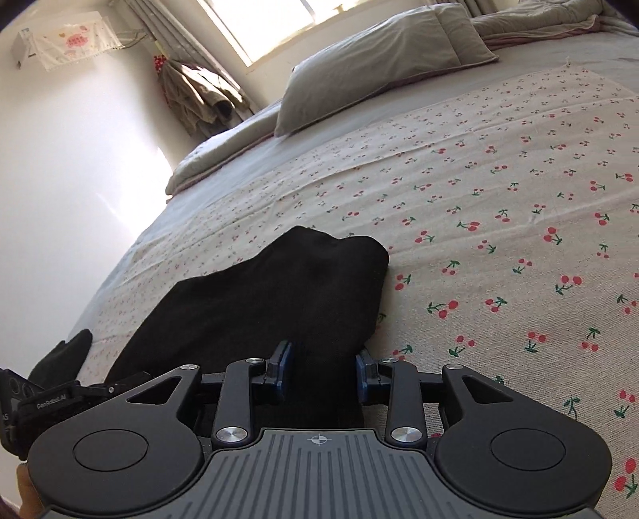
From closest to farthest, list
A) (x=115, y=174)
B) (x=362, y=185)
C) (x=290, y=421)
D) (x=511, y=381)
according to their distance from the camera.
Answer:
(x=511, y=381) < (x=290, y=421) < (x=362, y=185) < (x=115, y=174)

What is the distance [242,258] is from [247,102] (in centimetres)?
229.7

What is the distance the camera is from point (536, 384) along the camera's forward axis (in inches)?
3.85

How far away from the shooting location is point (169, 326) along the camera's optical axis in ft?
0.74

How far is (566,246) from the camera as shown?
13.3 cm

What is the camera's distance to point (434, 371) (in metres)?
0.13

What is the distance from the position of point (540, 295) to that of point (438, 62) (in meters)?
0.65

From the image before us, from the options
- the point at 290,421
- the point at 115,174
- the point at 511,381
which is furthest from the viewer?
the point at 115,174

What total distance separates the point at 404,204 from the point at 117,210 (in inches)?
74.27

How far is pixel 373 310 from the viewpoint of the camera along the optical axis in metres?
0.16

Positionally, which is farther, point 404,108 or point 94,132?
point 94,132

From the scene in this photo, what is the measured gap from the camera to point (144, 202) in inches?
67.61

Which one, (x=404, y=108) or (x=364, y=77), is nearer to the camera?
(x=404, y=108)

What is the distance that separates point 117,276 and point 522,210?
0.98 m

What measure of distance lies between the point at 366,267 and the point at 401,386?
0.332 ft

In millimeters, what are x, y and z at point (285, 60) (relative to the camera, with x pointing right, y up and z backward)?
(-285, 1716, -1915)

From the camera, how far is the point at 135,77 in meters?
1.66

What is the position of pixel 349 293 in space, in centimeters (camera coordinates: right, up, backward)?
(1.5, -1.0, -15.7)

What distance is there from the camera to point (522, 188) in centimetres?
18.6

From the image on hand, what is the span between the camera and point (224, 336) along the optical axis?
192 millimetres

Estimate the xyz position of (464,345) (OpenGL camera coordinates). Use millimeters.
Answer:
(72, -35, -135)

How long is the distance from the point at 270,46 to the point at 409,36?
194.8cm

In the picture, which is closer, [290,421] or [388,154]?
[290,421]
